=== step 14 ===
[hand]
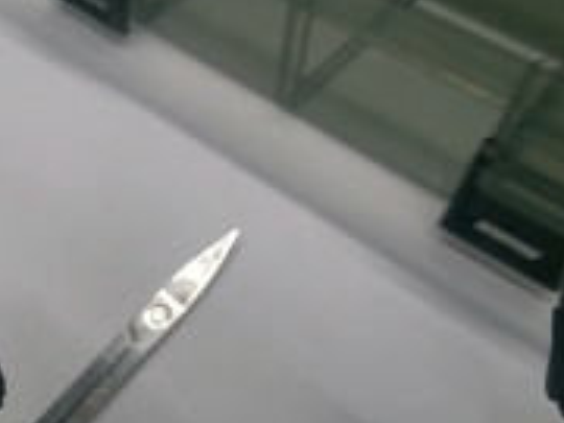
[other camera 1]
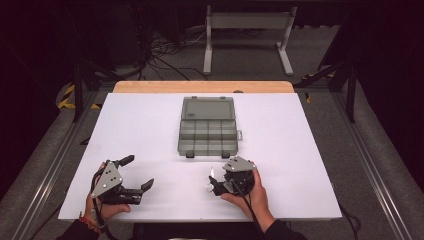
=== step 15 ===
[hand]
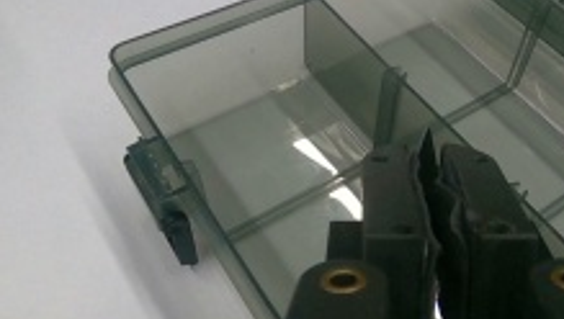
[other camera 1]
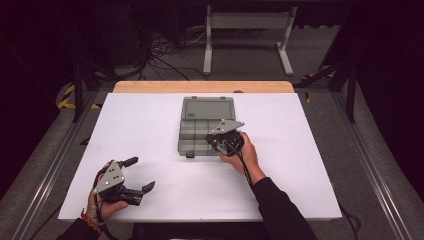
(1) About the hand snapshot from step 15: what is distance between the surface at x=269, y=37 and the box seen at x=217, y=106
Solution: It comes to 3.1 centimetres.
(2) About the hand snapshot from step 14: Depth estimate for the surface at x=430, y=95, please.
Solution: I'd say 13.7 centimetres.
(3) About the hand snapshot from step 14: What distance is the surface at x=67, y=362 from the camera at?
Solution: Estimated at 12.0 centimetres.
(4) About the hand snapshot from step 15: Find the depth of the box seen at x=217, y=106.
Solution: 19.9 centimetres or so.
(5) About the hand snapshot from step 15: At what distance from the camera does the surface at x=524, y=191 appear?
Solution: Around 17.5 centimetres.
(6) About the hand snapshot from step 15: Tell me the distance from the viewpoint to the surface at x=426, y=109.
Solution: 14.6 centimetres.
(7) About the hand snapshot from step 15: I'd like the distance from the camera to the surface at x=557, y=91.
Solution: Roughly 18.5 centimetres.
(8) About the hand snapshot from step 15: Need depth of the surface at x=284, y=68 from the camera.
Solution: 20.2 centimetres or so.
